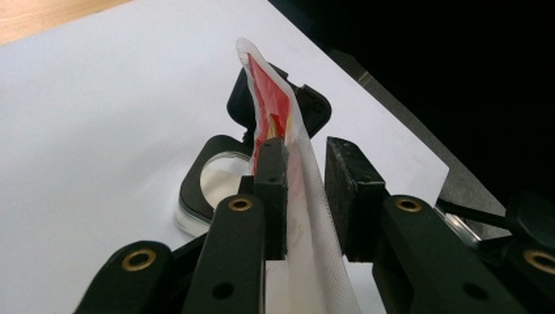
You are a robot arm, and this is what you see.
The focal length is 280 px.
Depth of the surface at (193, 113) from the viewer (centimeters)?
33.5 cm
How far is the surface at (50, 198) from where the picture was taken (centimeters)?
24.9 cm
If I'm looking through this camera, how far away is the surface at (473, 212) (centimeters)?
123.4 cm
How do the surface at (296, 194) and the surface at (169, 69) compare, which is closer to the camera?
The surface at (296, 194)
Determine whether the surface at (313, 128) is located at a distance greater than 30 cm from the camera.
No
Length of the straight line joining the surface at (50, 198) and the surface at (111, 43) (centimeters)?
19.0 cm
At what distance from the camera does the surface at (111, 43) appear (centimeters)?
33.3 cm
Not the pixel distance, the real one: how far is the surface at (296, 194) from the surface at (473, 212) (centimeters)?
145.0 cm
